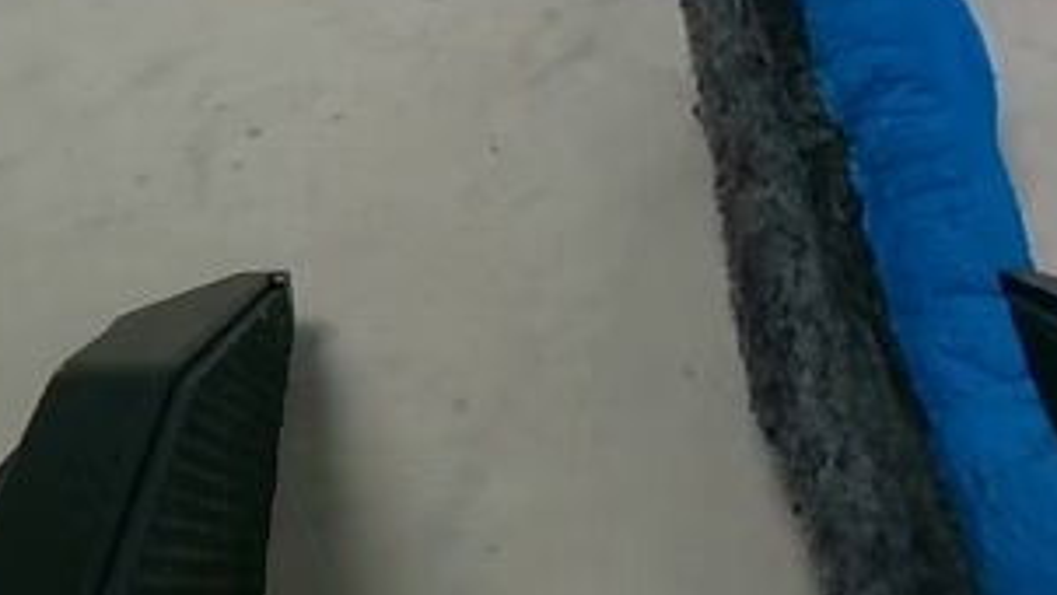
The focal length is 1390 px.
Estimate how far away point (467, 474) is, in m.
0.105
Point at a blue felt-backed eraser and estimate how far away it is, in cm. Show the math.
Position in the image: (904, 299)
Edges: (741, 348), (1003, 286)
Size in the image = √((1003 - 741)² + (348 - 286)²) = 269 px
Actual size ≈ 1.9 cm
Depth = focal length · actual size / size in the image = 1390 · 1.9 / 269 = 9.8 cm
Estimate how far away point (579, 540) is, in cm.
10.3
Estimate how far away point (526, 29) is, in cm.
13.3
